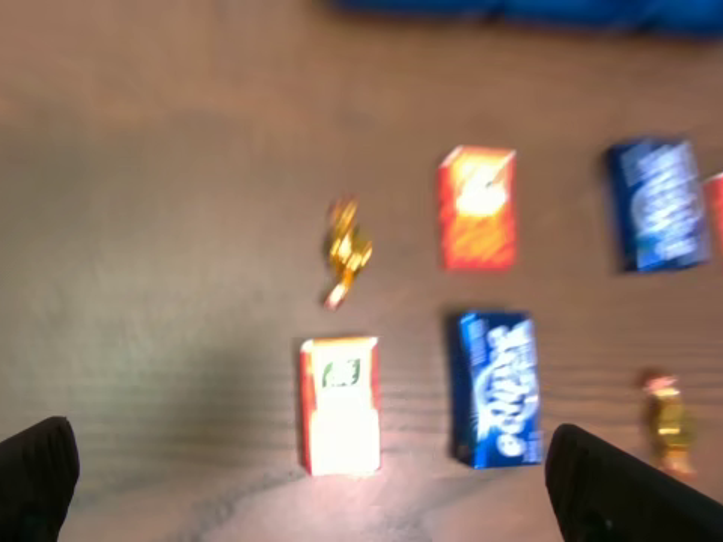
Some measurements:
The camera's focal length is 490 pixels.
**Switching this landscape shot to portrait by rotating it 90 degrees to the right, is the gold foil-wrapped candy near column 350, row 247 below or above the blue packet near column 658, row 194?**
above

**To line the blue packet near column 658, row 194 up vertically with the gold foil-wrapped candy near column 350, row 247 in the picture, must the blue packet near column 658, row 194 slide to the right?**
no

